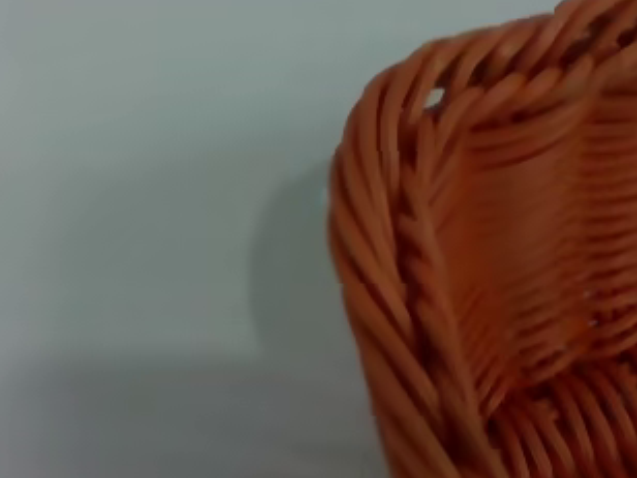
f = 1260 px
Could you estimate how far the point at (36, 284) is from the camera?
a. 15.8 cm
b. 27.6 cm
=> b.
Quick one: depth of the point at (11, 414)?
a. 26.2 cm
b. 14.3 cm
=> a.
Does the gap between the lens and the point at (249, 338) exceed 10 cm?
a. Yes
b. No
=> a.
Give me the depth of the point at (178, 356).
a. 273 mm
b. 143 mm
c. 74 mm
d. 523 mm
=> a.
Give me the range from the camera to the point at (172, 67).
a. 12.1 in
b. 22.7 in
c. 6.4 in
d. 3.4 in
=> a.
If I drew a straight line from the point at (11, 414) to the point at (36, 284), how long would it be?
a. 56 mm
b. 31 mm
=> b.
